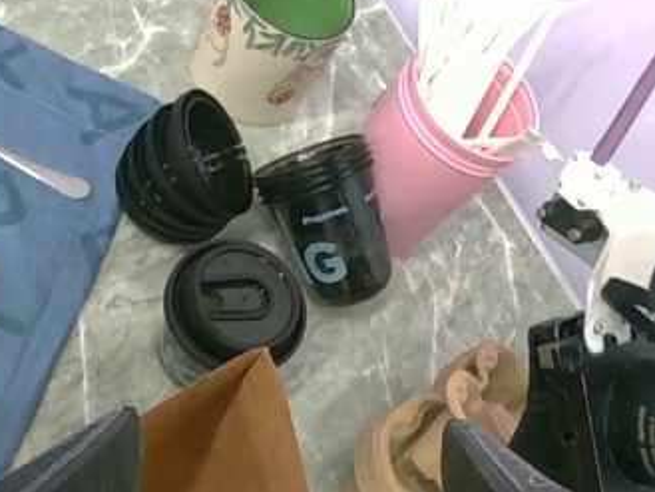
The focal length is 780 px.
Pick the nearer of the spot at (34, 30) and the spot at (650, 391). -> The spot at (650, 391).
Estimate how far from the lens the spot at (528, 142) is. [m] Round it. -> 0.53m.
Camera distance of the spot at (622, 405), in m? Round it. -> 0.32m.
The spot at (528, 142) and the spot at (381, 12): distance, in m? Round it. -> 0.32m.
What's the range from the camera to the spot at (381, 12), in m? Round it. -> 0.80m.
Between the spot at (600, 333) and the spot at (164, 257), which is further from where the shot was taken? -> The spot at (164, 257).
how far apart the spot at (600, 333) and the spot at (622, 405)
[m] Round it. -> 0.03m.
